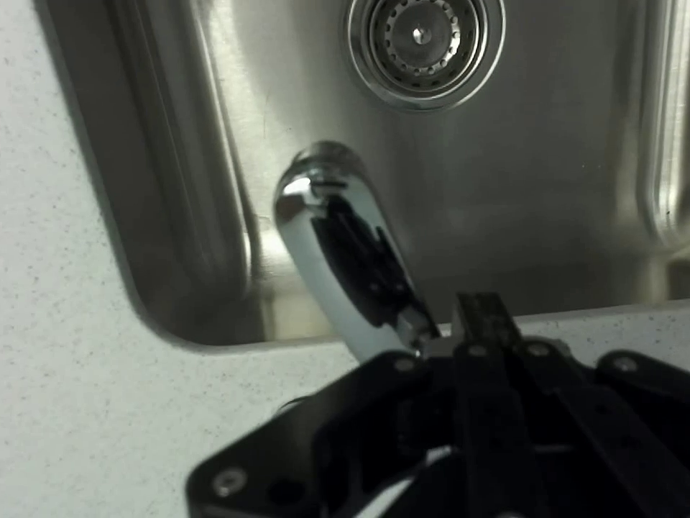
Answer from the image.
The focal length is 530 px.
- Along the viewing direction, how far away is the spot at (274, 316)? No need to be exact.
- 0.37 meters
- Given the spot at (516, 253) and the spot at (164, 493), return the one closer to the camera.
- the spot at (164, 493)
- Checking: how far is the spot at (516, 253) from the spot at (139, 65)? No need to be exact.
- 0.31 meters
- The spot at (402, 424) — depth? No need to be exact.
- 0.12 meters
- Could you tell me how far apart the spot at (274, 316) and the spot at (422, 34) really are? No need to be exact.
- 0.24 meters
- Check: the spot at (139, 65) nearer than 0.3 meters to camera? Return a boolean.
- false
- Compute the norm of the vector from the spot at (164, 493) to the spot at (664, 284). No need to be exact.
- 0.36 meters
